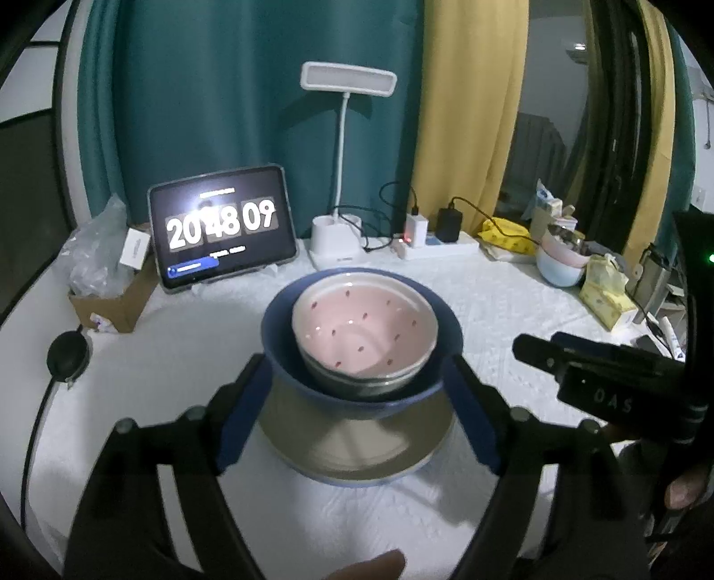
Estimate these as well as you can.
Operator: How far does the power strip at (437, 250) lie from the point of view of this shot, in centimetres?
Robot: approximately 53.7 cm
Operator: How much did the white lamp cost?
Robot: Can't tell from the photo
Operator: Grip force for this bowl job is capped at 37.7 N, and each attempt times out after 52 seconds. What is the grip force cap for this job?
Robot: 37.7 N
Operator: Compute the norm of the vector from the tablet clock at (223, 228) to the desk lamp at (335, 241). Measure in centimetres.
Robot: approximately 19.9 cm
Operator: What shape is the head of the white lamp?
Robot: A flat, rounded rectangle
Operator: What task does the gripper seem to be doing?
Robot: Stacking or unstacking bowls on a plate
Operator: Work out whether pixel (239, 443) or pixel (200, 251) is the more distant one.
Robot: pixel (200, 251)
Operator: Could you tell me how far apart the power strip at (437, 250) and pixel (374, 426) really are, in centimetres?
Robot: approximately 39.1 cm
